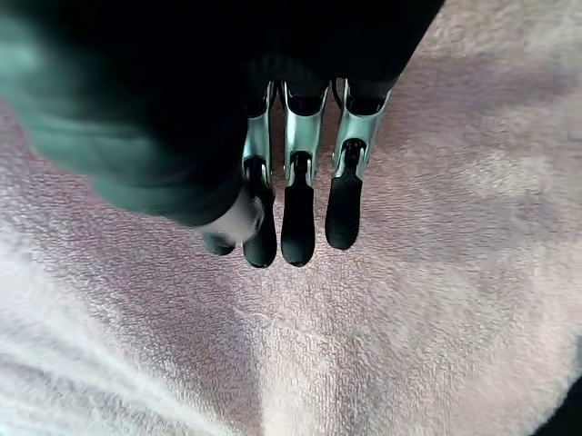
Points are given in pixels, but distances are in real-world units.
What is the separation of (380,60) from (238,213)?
0.065 meters

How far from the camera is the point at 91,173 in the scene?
56 mm

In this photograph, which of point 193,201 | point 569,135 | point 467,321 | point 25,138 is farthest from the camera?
point 467,321

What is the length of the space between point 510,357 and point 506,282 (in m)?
0.057

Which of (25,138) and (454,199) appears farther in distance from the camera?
(454,199)

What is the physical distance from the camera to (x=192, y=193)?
0.066 meters

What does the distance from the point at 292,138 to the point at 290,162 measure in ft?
0.036

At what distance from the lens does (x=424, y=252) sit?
0.183 meters

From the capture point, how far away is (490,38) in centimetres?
13.8

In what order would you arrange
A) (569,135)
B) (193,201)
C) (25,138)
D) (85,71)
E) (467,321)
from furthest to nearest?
(467,321) > (569,135) > (25,138) > (193,201) > (85,71)

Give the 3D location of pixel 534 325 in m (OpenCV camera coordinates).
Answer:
(0.178, 0.065, 0.198)

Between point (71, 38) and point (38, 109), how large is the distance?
15 millimetres

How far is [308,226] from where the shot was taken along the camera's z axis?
0.129 meters

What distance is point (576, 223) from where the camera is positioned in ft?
0.594

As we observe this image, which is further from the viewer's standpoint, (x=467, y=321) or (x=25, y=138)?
(x=467, y=321)

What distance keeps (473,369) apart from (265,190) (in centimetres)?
20.0

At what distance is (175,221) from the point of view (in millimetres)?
75

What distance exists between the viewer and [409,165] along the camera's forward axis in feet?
0.555

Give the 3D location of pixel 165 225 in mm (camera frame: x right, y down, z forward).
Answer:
(-64, -3, 165)

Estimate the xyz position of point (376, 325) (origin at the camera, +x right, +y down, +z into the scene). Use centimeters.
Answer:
(6.7, 6.3, 19.2)

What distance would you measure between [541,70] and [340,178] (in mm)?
125

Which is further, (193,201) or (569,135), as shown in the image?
(569,135)

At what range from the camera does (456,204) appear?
17.5 cm
